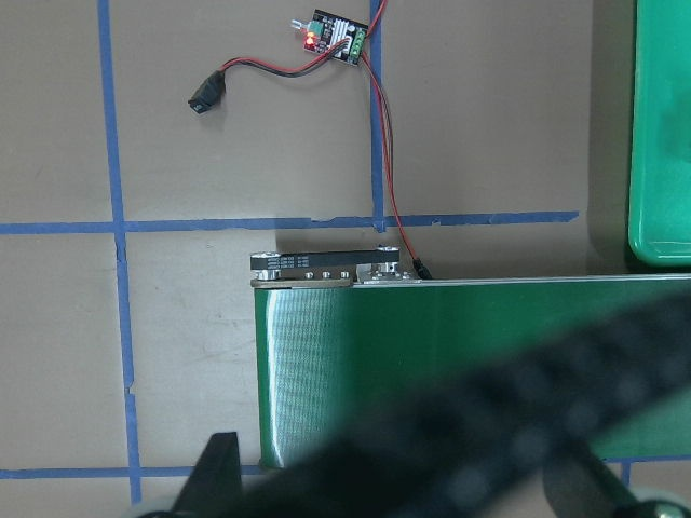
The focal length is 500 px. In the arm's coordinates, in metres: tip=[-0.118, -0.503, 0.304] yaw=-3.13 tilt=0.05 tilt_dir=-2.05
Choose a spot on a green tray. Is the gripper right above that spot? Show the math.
Green tray: pixel (661, 162)
Going straight down, the gripper lands at: (359, 312)
Offset right in the picture: about 0.282 m
Offset up in the picture: about 0.123 m
Picture right, in the arm's axes = (cos(yaw), sin(yaw)) = (cos(-3.13), sin(-3.13)) = (-1.000, -0.012)
Picture up, in the arm's axes = (-sin(yaw), cos(yaw)) = (0.012, -1.000)
Move = offset right * picture right + offset up * picture up = 0.282 * (-1.000, -0.012) + 0.123 * (0.012, -1.000) = (-0.281, -0.126) m
New position = tip + move = (-0.118, -0.503) + (-0.281, -0.126) = (-0.399, -0.629) m
Distance to move = sqrt((-0.281)^2 + (-0.126)^2) = 0.308 m
Lined up (within 0.02 m)? 0.308 >= 0.02, so no
